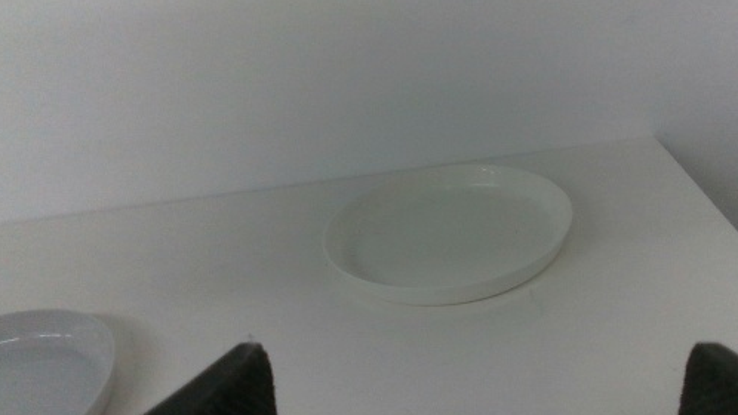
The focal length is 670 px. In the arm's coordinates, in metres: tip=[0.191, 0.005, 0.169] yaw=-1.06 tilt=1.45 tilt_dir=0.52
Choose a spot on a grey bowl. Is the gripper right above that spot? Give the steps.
Grey bowl: pixel (34, 372)
Where the gripper would land: below the image
Gap right in the image: about -0.270 m
Gap up in the image: about 0.227 m
Image right, in the arm's axes = (cos(yaw), sin(yaw)) = (cos(-1.06), sin(-1.06)) = (0.489, -0.872)
Image up, in the arm's axes = (-sin(yaw), cos(yaw)) = (0.872, 0.489)
Move = gap right * image right + gap up * image up = -0.270 * (0.489, -0.872) + 0.227 * (0.872, 0.489) = (0.066, 0.346) m
Target = tip + move = (0.191, 0.005) + (0.066, 0.346) = (0.257, 0.351) m
Length of the move = sqrt(0.066^2 + 0.346^2) = 0.352 m
Lined up (within 0.02 m)? 0.352 >= 0.02, so no
